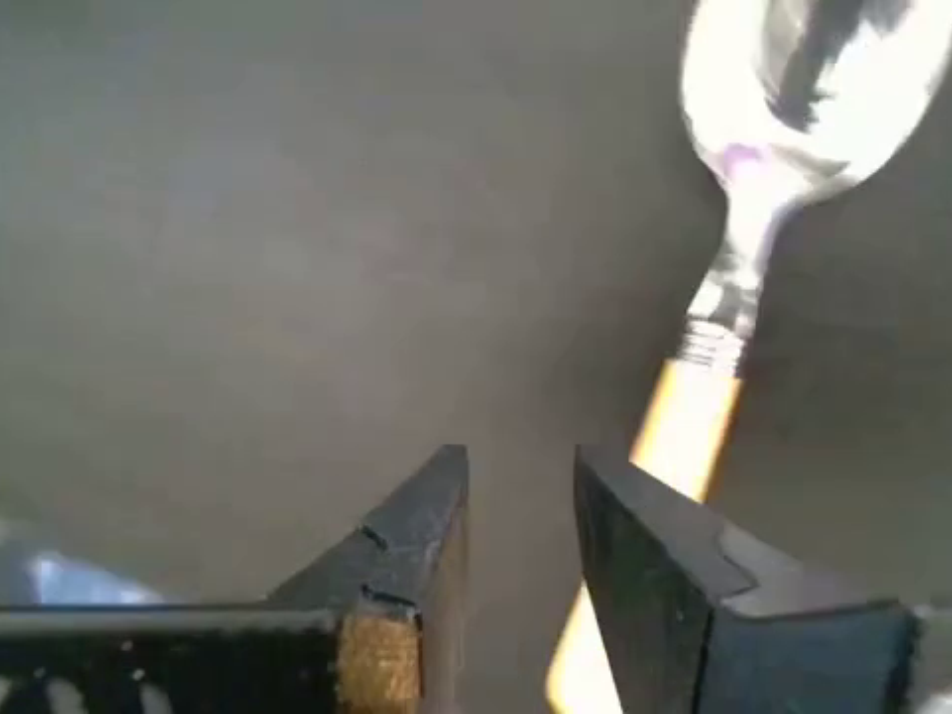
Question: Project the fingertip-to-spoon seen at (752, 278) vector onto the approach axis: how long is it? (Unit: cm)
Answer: 4.3

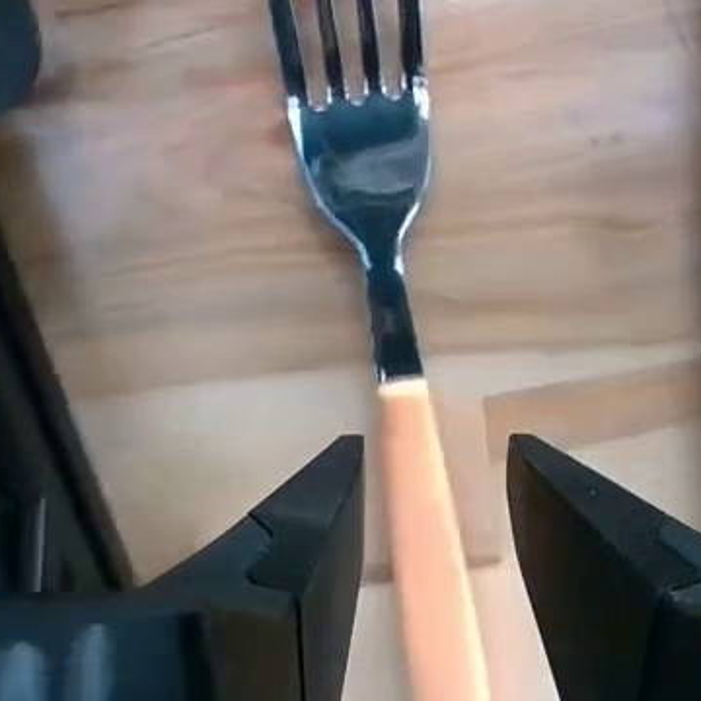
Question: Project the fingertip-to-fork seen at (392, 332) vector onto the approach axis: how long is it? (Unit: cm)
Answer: 2.5

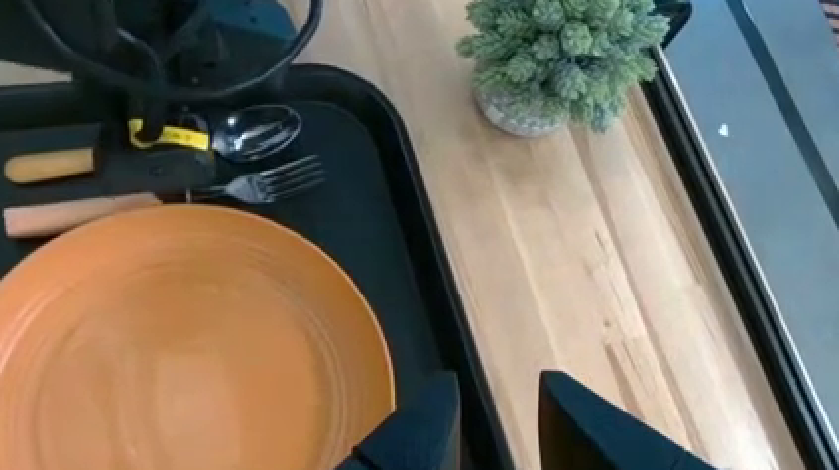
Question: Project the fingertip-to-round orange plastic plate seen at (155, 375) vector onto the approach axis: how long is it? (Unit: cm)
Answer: 25.9

